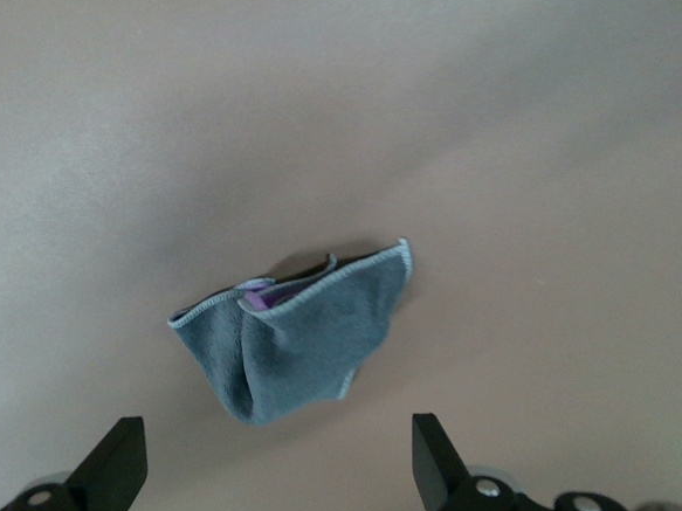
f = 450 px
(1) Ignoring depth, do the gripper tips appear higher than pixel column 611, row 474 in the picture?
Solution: yes
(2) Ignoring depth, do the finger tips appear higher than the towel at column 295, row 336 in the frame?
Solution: no
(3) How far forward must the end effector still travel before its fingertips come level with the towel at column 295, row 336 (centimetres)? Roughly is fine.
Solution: 12
